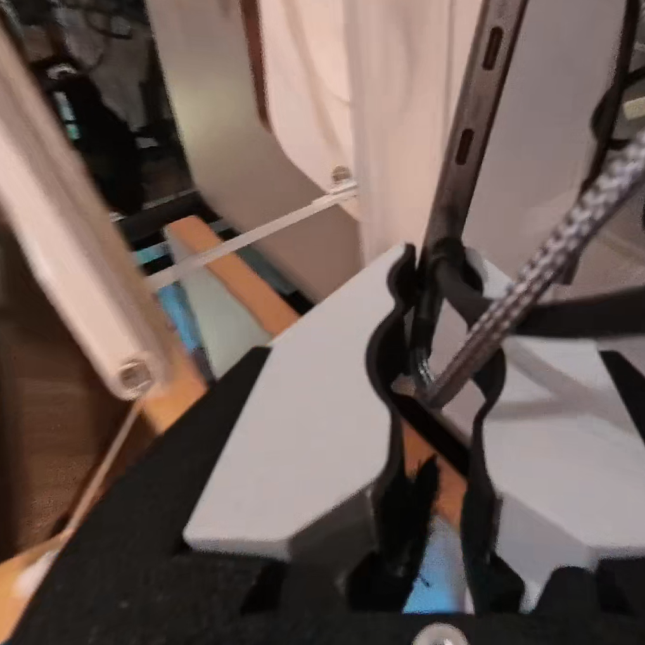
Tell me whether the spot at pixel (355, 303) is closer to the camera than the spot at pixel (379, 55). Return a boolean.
True
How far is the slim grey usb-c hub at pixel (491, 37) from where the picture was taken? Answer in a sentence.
The depth is 3.9 inches.
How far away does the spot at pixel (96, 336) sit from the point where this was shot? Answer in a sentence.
The spot at pixel (96, 336) sits about 7.3 inches away.
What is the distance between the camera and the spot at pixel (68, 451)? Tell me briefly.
Looks like 9.5 inches.
